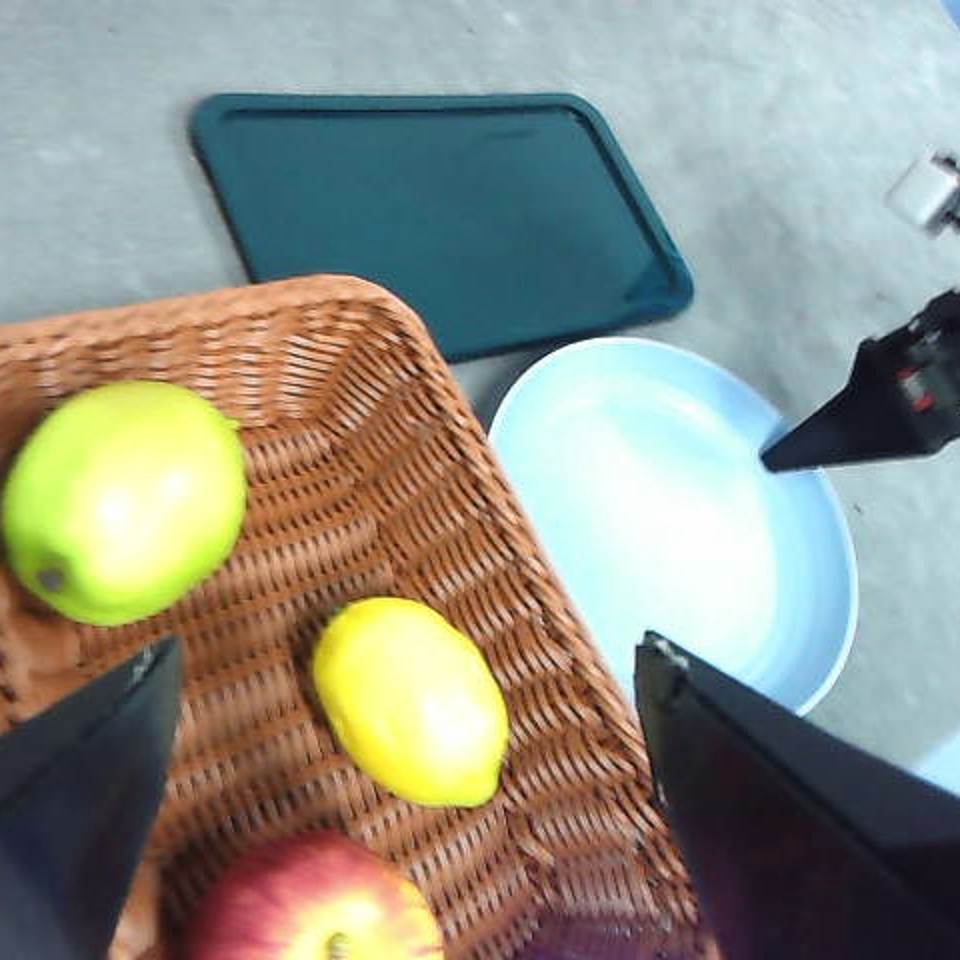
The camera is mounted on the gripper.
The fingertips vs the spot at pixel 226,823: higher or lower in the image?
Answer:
In the image, the fingertips appear higher than the spot at pixel 226,823.
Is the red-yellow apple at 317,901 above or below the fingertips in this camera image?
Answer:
The red-yellow apple at 317,901 appears below the fingertips in the camera image.
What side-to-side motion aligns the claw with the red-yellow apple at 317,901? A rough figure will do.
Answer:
Roughly 3 cm to the left for the red-yellow apple at 317,901.
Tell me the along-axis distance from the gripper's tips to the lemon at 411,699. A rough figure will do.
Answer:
That'd be 15 cm.
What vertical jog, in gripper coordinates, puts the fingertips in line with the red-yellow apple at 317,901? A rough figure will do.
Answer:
In the gripper frame, the vertical correction needed to align with the red-yellow apple at 317,901 is 14 cm down.
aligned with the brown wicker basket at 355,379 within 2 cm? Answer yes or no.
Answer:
No
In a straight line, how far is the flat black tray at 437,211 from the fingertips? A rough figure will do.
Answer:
Around 41 cm to the flat black tray at 437,211.
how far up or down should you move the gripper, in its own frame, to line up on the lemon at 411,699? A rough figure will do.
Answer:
In gripper coordinates, the vertical correction needed to align with the lemon at 411,699 is 10 cm down.
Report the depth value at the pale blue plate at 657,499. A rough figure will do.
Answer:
It's 47 cm away.
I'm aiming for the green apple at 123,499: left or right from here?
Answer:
Easy: left.
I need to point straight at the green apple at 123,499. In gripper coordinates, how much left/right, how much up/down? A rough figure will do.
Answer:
The alignment correction needed for the green apple at 123,499 in gripper coordinates is 9 cm to the left and 3 cm down.
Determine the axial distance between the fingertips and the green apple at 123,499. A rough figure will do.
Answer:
15 cm forward.
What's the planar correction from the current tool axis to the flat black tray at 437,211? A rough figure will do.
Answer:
To center the flat black tray at 437,211 on the tool axis, the gripper moves 1 cm to the right and 4 cm up.
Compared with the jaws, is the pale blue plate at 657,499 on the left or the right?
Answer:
Confirmed: right.
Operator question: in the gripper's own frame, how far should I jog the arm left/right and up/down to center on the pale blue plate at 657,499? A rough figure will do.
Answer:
The alignment correction needed for the pale blue plate at 657,499 in the gripper's own frame is 13 cm to the right and 10 cm down.
